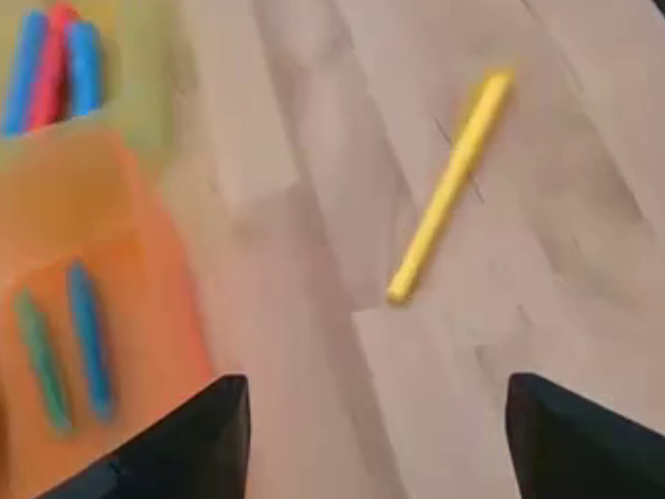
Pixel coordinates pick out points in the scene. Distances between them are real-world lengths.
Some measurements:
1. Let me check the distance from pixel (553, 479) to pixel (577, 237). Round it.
9 in
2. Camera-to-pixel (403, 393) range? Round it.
11 in
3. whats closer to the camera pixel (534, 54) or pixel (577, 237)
Pixel (577, 237)
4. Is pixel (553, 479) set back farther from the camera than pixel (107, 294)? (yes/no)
No
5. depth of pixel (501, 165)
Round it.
13 in
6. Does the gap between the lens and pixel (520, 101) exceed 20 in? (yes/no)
No
